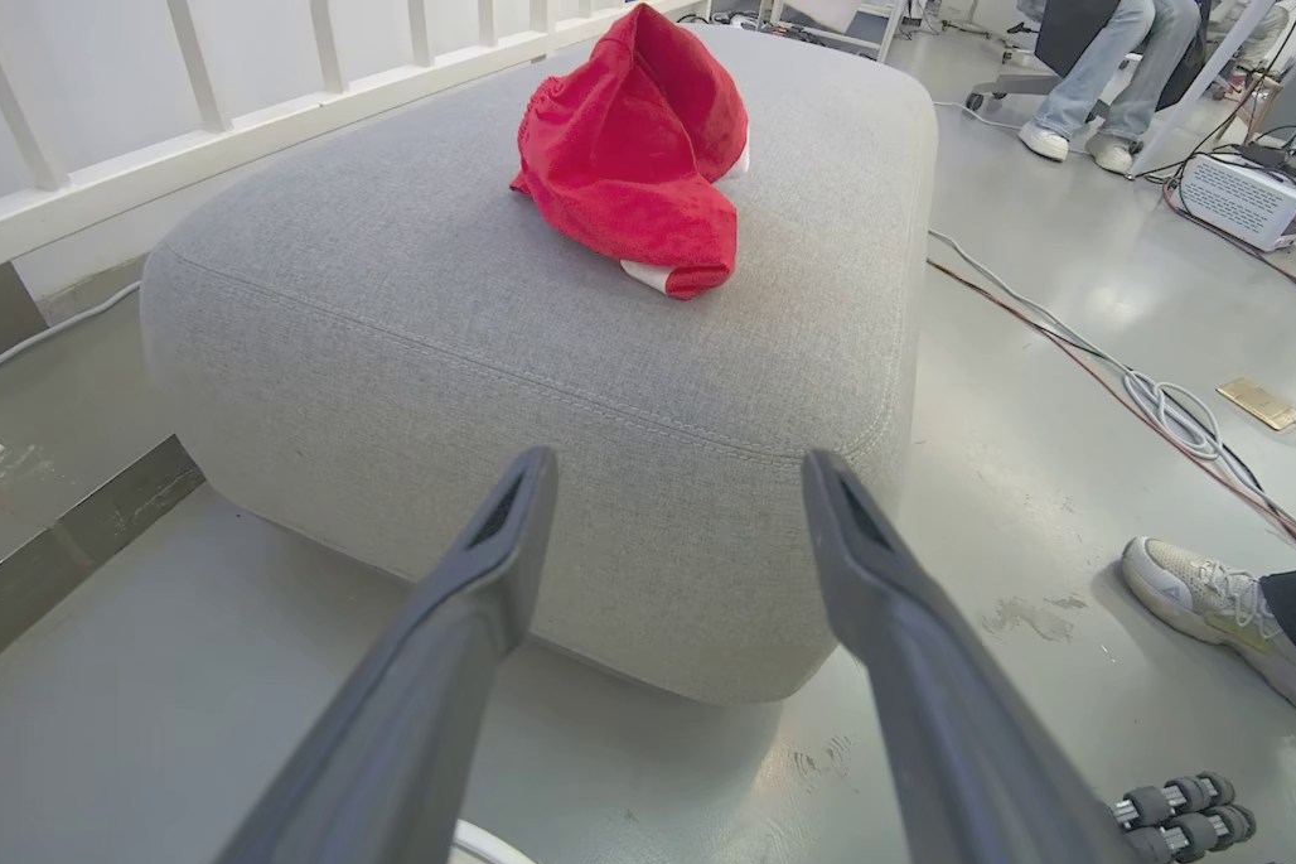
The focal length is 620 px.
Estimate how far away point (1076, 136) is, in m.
2.19
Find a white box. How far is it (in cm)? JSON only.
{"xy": [1251, 196], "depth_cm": 170.8}
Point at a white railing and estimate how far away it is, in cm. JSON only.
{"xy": [42, 202], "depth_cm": 52.8}
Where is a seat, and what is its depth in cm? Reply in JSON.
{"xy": [421, 328], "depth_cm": 35.9}
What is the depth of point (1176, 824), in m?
0.34
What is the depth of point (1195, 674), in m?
0.64
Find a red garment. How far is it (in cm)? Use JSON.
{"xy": [634, 165], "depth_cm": 37.1}
